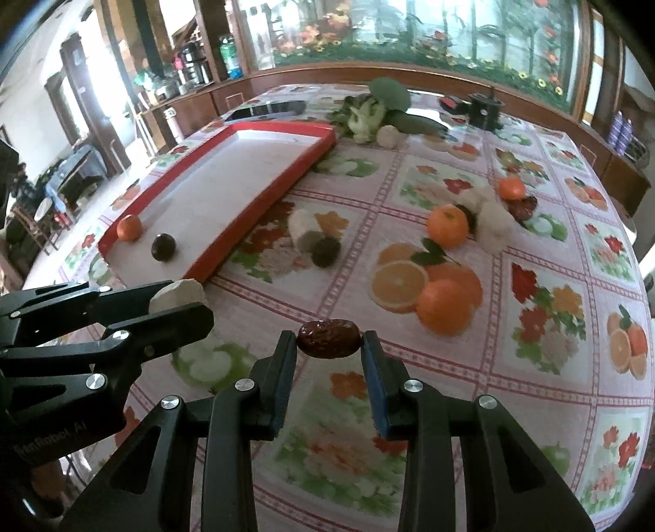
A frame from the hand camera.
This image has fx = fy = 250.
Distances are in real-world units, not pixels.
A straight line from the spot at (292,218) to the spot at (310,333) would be 11 cm long.
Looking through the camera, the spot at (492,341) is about 15 cm away.
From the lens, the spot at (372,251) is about 20 cm away.
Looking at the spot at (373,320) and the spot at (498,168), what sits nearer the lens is the spot at (373,320).
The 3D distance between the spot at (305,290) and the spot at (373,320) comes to 6 cm.
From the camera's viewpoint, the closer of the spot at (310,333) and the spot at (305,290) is the spot at (310,333).
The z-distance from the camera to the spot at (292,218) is 20 cm.
